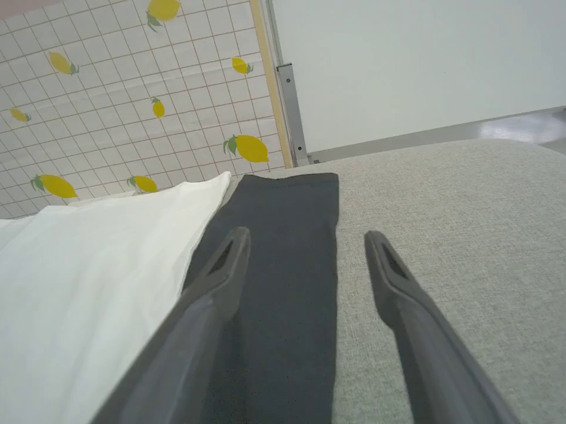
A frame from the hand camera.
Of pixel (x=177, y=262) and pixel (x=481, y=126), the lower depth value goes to pixel (x=177, y=262).
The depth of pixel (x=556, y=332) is 12.6cm.
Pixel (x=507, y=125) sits 98.0cm from the camera.
